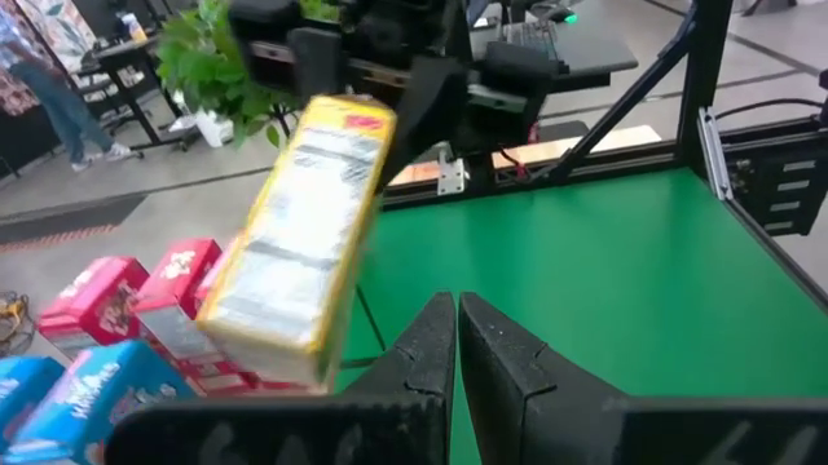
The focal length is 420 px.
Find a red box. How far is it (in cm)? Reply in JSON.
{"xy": [164, 309], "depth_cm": 29.7}
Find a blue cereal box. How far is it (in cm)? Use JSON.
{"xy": [119, 379], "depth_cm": 24.6}
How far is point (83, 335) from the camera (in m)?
0.31
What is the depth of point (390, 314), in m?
0.61
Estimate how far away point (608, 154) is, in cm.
79.2
